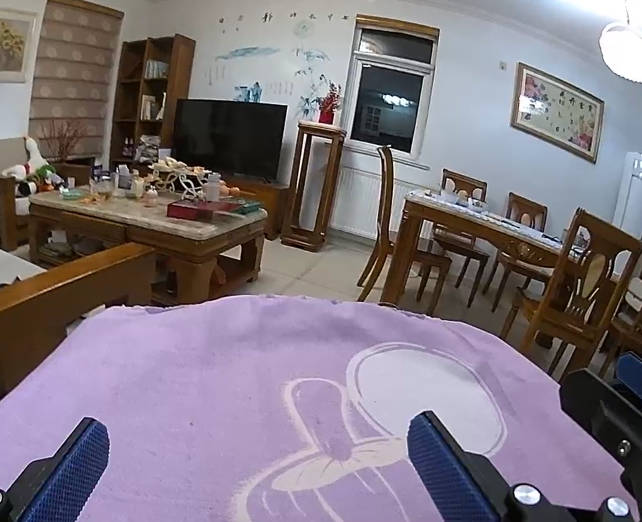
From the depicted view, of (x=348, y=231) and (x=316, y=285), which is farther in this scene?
(x=348, y=231)

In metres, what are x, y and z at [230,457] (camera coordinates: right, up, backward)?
(-0.056, -0.126, -0.214)

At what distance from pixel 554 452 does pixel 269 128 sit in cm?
344.0

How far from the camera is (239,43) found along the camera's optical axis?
3.523 meters

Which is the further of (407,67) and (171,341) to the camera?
(407,67)

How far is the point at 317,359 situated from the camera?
344 millimetres

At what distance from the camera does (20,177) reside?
2.137 meters

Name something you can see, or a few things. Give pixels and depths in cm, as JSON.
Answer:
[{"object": "cluttered coffee table", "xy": [151, 213], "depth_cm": 178.9}, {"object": "purple cloth", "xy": [206, 371], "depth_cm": 28.8}]

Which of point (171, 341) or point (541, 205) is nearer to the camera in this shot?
point (171, 341)

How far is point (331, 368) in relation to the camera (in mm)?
338

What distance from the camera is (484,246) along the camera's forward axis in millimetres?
3173

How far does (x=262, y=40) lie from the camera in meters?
3.470

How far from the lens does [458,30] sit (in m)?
3.020

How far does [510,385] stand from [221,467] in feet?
1.019

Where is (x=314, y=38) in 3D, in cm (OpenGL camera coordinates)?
(2.5, 227.2, -336.5)

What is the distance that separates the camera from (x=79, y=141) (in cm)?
328.3

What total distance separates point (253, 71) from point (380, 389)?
394.7 centimetres

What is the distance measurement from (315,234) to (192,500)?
10.576ft
